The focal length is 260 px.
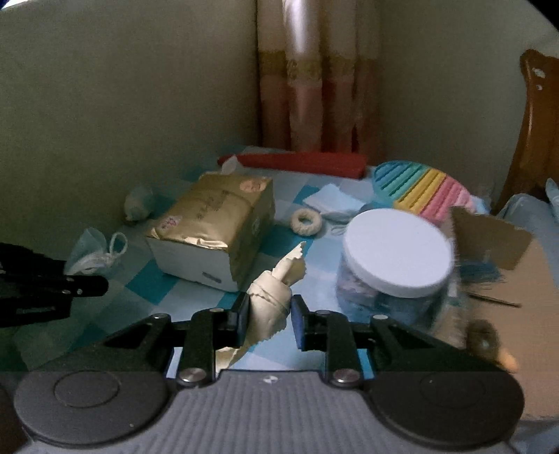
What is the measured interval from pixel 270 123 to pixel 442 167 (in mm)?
804

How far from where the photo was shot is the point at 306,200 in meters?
0.35

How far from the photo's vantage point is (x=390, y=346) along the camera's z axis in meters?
0.07

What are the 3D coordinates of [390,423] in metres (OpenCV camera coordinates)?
(0.025, 0.039, 0.041)

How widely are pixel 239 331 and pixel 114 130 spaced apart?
0.33 m

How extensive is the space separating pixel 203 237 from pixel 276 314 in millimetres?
111

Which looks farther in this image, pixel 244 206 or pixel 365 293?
pixel 244 206

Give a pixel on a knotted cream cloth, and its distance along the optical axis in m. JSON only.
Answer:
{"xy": [276, 293], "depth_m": 0.146}

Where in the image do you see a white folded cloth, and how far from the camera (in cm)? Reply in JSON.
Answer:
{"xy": [332, 199], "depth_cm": 32.4}

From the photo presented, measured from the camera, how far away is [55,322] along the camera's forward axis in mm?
209

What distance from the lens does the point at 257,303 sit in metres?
0.14

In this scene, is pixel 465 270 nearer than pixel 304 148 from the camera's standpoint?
Yes

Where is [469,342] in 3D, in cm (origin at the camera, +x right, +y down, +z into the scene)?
(17.6, 9.1, 16.9)

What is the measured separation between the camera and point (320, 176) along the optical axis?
1.401ft

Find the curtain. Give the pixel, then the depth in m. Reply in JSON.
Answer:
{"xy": [314, 87], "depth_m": 0.466}

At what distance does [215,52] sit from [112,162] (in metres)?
0.30

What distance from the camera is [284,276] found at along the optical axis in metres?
0.15

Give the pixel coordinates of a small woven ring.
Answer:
(306, 221)

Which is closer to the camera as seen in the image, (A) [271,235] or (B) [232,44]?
(A) [271,235]

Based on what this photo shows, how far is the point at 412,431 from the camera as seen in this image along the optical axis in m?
0.04

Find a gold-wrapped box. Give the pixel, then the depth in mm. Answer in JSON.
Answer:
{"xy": [217, 227], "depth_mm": 231}

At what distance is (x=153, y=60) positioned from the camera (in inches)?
11.58

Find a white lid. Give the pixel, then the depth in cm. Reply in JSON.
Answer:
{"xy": [398, 251], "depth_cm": 18.6}
